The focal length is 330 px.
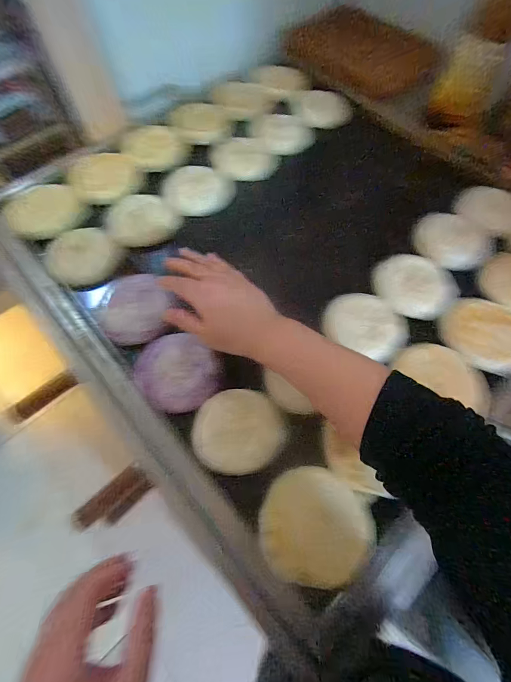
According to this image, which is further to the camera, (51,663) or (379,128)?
(379,128)

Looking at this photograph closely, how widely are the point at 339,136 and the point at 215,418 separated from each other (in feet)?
1.88

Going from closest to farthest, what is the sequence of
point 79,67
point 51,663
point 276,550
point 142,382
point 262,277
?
point 51,663, point 276,550, point 142,382, point 262,277, point 79,67

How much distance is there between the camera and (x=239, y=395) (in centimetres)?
39.8

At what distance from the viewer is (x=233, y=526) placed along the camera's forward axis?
36.2 cm

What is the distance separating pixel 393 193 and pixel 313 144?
0.610ft

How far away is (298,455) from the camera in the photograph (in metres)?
0.39

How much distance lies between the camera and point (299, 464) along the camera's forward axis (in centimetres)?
38.5

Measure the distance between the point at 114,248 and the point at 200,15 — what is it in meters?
0.64

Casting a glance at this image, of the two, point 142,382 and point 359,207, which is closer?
point 142,382

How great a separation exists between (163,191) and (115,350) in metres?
0.31

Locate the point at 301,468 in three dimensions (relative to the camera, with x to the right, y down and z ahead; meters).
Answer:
(0.052, 0.145, 0.385)

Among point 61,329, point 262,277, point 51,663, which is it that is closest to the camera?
point 51,663

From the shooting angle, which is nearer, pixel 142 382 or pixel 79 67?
pixel 142 382

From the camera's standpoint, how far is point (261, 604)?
337 mm

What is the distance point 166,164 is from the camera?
1.970ft

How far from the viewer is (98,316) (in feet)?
1.54

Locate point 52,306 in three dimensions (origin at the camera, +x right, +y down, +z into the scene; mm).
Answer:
(-280, -48, 469)

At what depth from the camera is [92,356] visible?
43.4 cm

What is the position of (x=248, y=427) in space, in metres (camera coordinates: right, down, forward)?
(-0.009, 0.100, 0.391)

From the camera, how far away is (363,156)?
590 millimetres

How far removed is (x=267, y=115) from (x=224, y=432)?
2.018 feet

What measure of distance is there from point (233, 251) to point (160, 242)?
0.400 feet
